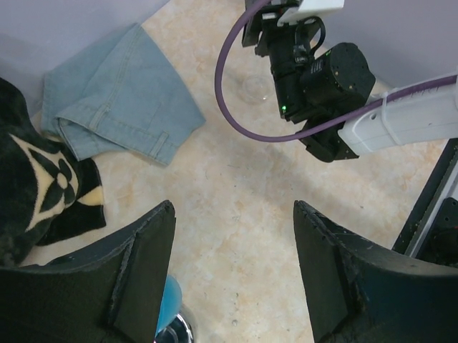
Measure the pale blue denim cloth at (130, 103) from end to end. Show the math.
Physical size ~ 24.7 cm
Edge pixels: (68, 144), (177, 73)
Apparent size = sqrt((177 - 68)**2 + (144 - 73)**2) = 130 px
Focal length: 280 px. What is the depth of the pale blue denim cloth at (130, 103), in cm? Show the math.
Depth = focal length * physical size / apparent size = 280 * 24.7 / 130 = 53.2 cm
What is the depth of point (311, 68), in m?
0.313
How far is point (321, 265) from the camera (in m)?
0.099
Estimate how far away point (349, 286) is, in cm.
7.5
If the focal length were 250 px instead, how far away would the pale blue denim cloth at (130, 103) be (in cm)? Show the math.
Depth = focal length * physical size / apparent size = 250 * 24.7 / 130 = 47.5 cm
